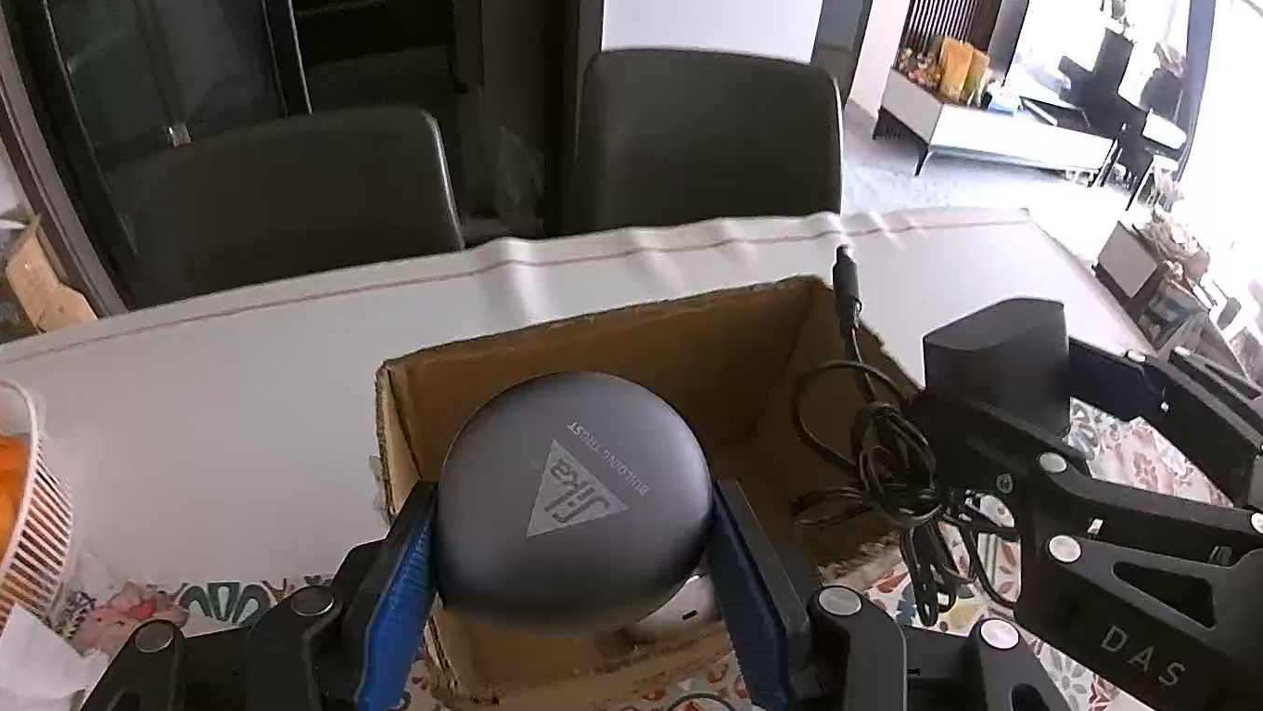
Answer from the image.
Taking depth into account, the large cardboard box at [727, 356] and the round grey case at [572, 495] are twenty-three centimetres apart.
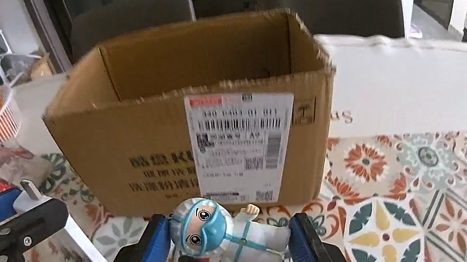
Taking depth into account, the box at [123, 114] and the white shipping label at [238, 133] are nine centimetres apart.
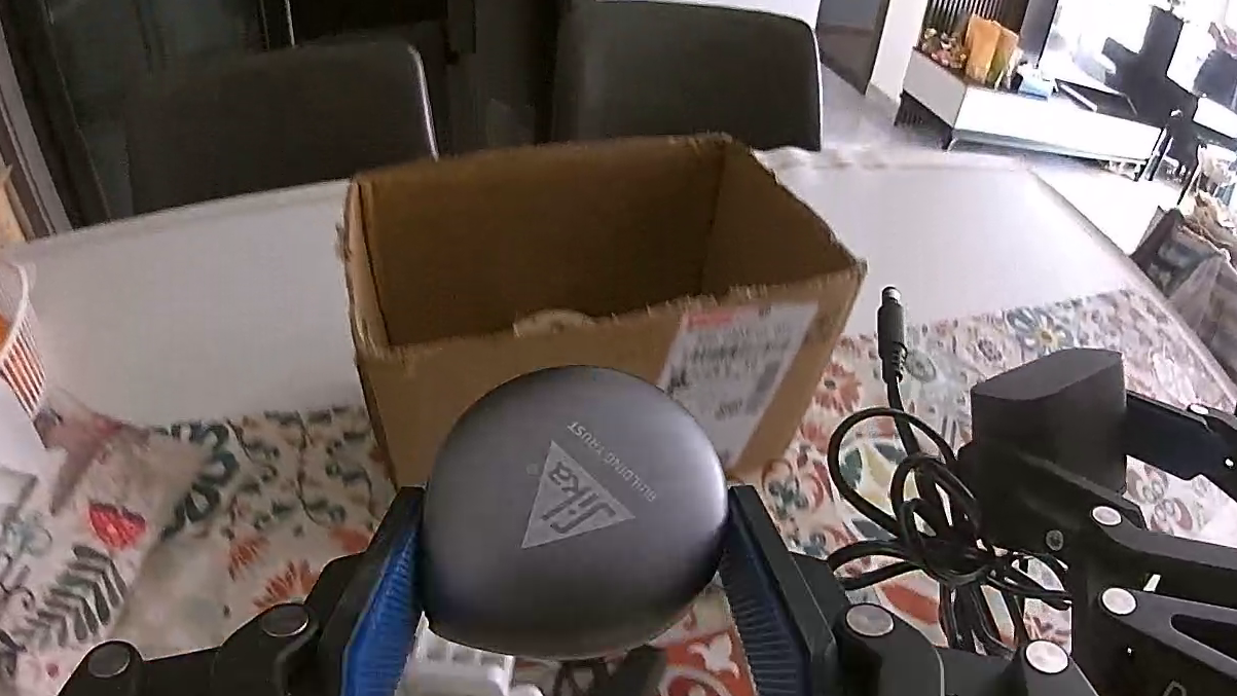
Taking depth into account, the large cardboard box at [664, 261] and the round grey case at [573, 507] are thirty-five centimetres apart.
